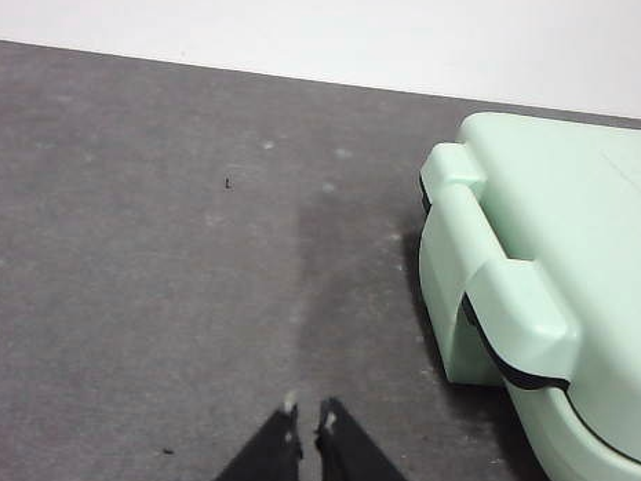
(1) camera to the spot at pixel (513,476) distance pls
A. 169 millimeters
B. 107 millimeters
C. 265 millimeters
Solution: C
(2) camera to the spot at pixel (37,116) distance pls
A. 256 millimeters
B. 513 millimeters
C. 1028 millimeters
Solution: B
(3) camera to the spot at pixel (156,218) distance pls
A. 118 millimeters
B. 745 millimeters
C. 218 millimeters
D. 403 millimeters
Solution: D
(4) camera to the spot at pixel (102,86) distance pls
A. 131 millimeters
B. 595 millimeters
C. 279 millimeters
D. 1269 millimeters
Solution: B
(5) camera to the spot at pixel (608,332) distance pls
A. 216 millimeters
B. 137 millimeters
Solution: A
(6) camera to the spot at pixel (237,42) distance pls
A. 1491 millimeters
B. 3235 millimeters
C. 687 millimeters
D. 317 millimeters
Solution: C
